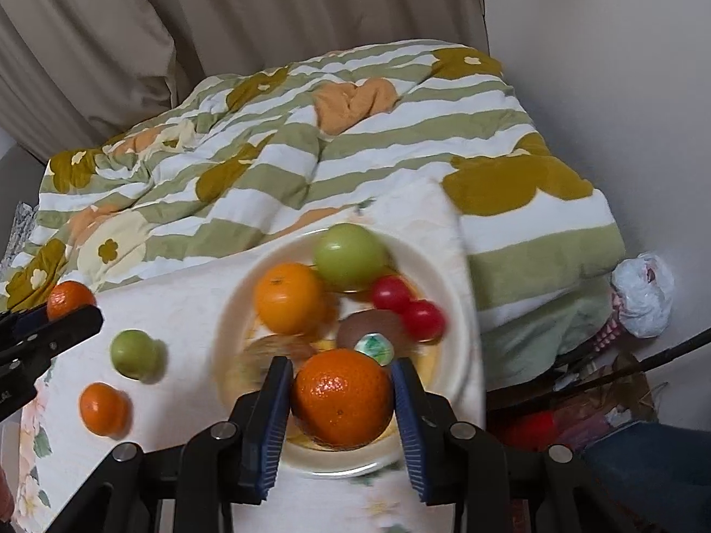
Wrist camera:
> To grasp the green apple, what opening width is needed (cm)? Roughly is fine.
about 5 centimetres
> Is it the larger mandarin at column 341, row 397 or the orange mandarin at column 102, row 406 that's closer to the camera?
the larger mandarin
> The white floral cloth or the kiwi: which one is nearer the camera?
the kiwi
